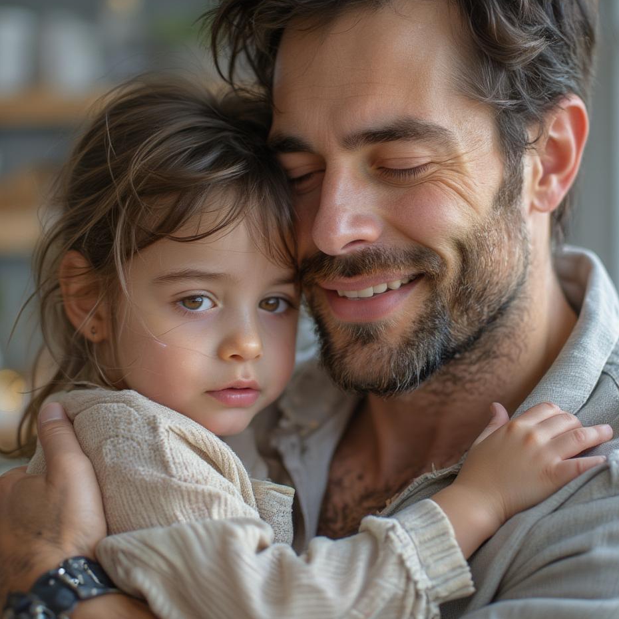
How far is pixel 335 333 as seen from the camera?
1.55m

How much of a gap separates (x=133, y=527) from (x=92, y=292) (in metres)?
0.50

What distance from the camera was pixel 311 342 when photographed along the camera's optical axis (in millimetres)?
2031

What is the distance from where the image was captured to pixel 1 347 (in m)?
4.28

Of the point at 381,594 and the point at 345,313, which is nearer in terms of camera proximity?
the point at 381,594

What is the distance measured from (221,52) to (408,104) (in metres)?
0.59

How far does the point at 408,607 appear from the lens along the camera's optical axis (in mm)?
1063

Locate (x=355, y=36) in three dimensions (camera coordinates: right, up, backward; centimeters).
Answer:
(8, 47, -144)

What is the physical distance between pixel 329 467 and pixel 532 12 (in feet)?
3.14

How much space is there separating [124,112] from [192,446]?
26.3 inches

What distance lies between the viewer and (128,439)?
4.01ft

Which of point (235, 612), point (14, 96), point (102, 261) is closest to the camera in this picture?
point (235, 612)

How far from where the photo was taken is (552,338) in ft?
5.34

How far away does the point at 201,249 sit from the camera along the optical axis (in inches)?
54.2

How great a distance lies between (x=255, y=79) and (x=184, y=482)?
992 mm

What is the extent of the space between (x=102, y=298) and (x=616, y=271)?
315 cm

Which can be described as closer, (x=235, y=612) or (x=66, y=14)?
(x=235, y=612)

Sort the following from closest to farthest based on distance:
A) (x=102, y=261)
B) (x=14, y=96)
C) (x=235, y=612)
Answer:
(x=235, y=612) → (x=102, y=261) → (x=14, y=96)

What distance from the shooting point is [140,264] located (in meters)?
1.41

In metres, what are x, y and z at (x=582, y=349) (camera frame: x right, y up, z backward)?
(0.45, -0.07, -1.40)

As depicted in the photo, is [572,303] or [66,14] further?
[66,14]

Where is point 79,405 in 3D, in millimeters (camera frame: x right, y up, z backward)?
(-369, -153, -1347)

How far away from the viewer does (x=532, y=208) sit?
5.36 ft
